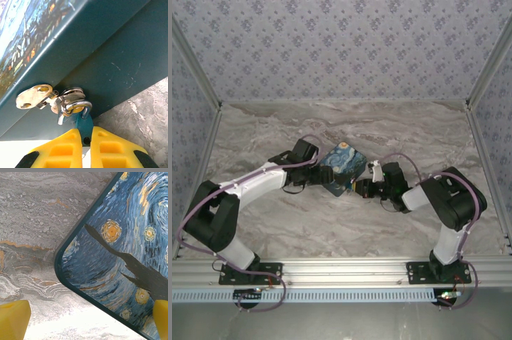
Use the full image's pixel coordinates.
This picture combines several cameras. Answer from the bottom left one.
- How far is pixel (68, 245) from me, looking through this camera (cm)?
- Approximately 8 cm.
- The box lid at (140, 242) is how far from pixel (68, 245) (cm)?
- Approximately 5 cm.
- Tell me the distance from the viewpoint to the box lid at (140, 242). I need it in cm.
- Approximately 9 cm.
- Pixel (4, 303) is how far from the camera (cm)?
- Approximately 14 cm.
- Are the camera and pixel (91, 269) less than 13 cm apart? Return a boolean.
- True
